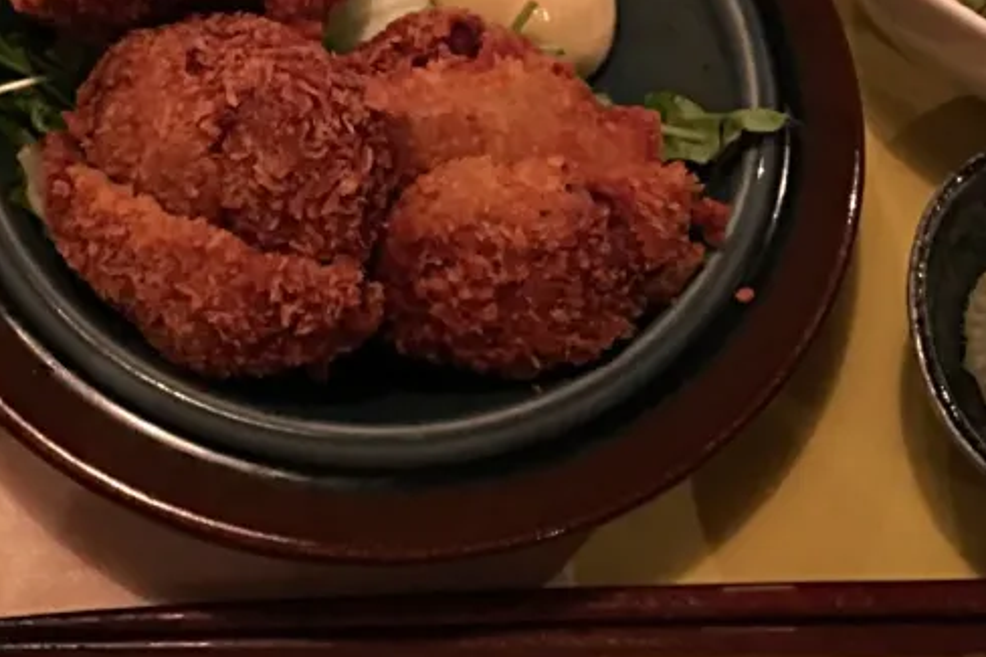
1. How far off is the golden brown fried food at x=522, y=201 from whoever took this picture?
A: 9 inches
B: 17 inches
B
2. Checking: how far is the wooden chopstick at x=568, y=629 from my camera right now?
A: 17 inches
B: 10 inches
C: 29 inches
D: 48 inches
A
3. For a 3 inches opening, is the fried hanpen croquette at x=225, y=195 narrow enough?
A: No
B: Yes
B
